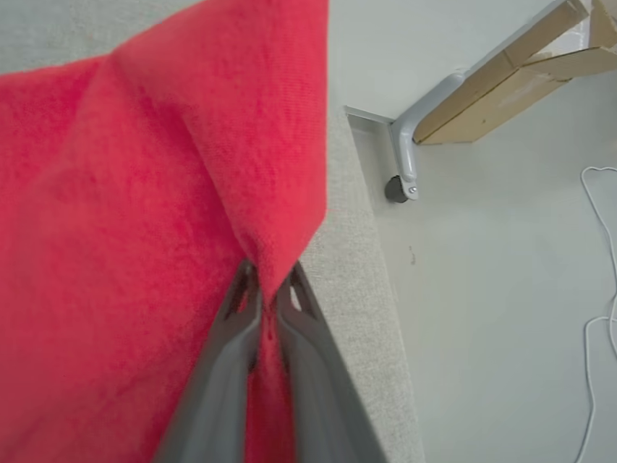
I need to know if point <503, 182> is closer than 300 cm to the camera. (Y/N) Y.
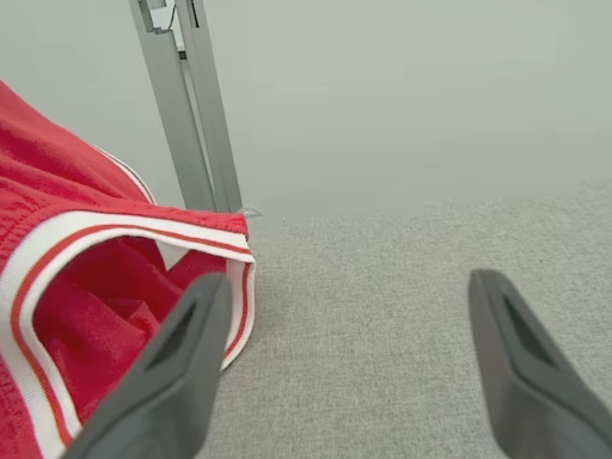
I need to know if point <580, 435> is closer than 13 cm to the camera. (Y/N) Y.
